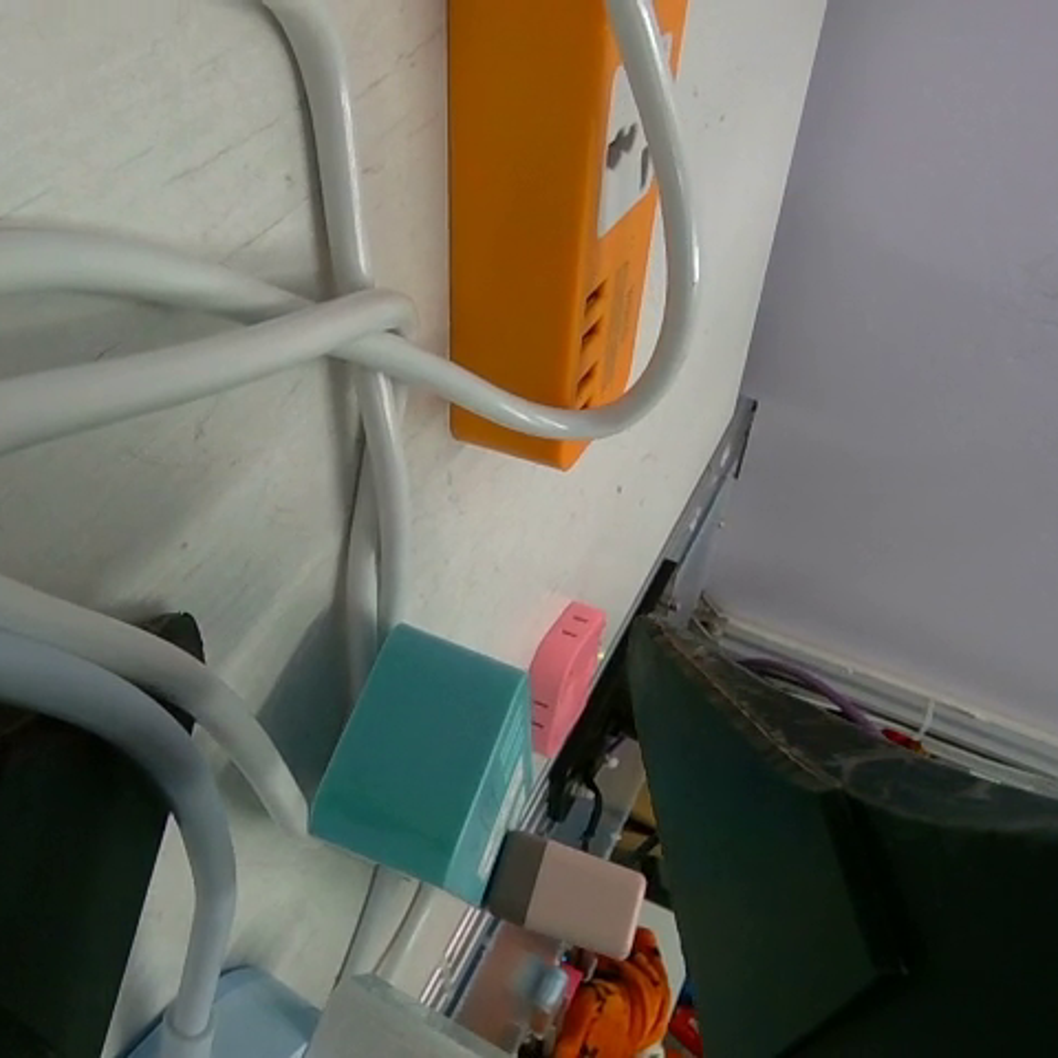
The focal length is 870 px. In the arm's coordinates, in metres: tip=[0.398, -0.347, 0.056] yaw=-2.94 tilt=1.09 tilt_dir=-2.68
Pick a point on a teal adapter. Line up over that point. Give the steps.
Teal adapter: pixel (428, 776)
Going straight down, the gripper lands at: (247, 573)
Gap right in the image ≈ 0.004 m
Gap up in the image ≈ -0.043 m
Image right, in the arm's axes = (cos(yaw), sin(yaw)) = (cos(-2.94), sin(-2.94)) = (-0.980, -0.200)
Image up, in the arm's axes = (-sin(yaw), cos(yaw)) = (0.200, -0.980)
Move = gap right × image right + gap up × image up = 0.004 × (-0.980, -0.200) + (-0.043) × (0.200, -0.980) = (-0.013, 0.041) m
New position = tip + move = (0.398, -0.347) + (-0.013, 0.041) = (0.385, -0.306) m
Length of the move = √((-0.013)² + 0.041²) = 0.043 m
Lined up before moving (within 0.02 m)? 0.043 ≥ 0.02, so no
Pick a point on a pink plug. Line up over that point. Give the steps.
Pink plug: pixel (567, 660)
Going straight down, the gripper lands at: (247, 573)
Gap right in the image ≈ 0.166 m
Gap up in the image ≈ -0.166 m
Image right, in the arm's axes = (cos(yaw), sin(yaw)) = (cos(-2.94), sin(-2.94)) = (-0.980, -0.200)
Image up, in the arm's axes = (-sin(yaw), cos(yaw)) = (0.200, -0.980)
Move = gap right × image right + gap up × image up = 0.166 × (-0.980, -0.200) + (-0.166) × (0.200, -0.980) = (-0.196, 0.129) m
New position = tip + move = (0.398, -0.347) + (-0.196, 0.129) = (0.202, -0.218) m
Length of the move = √((-0.196)² + 0.129²) = 0.235 m
Lined up before moving (within 0.02 m)? 0.235 ≥ 0.02, so no
